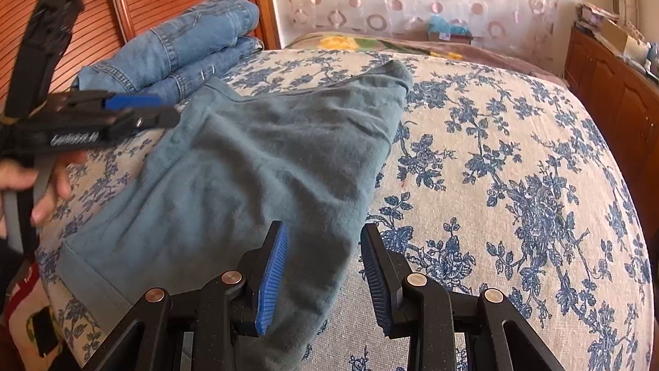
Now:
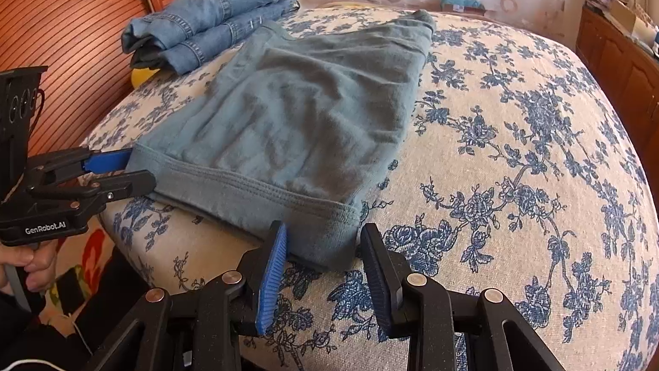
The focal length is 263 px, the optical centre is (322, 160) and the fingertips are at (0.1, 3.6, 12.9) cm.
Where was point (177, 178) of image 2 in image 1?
[99, 296]
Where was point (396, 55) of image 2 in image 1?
[349, 146]
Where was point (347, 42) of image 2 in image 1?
[295, 113]
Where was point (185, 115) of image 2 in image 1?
[110, 212]
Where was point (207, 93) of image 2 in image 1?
[138, 180]
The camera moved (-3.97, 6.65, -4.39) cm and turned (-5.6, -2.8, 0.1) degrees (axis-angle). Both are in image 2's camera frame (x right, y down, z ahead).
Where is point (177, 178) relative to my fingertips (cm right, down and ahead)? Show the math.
Same point in image 1: (99, 296)
Lens distortion: too large to triangulate
Depth by eye ~ 16.2 cm
Right of the camera ~ -10.1 cm
Down from the camera ~ 1.3 cm
Offset = (right, down, depth) - fingertips = (-10.1, 1.3, 16.2) - (0.1, 3.6, 12.9) = (-10.2, -2.3, 3.3) cm
Between the fingers? no
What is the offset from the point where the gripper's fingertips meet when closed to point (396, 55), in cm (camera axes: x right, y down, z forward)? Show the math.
Same point in image 1: (349, 146)
Lens distortion: too large to triangulate
Depth by eye ~ 21.3 cm
Right of the camera ~ 6.6 cm
Down from the camera ~ -9.3 cm
Offset = (right, down, depth) - fingertips = (6.6, -9.3, 21.3) - (0.1, 3.6, 12.9) = (6.5, -12.9, 8.4) cm
Between the fingers? no
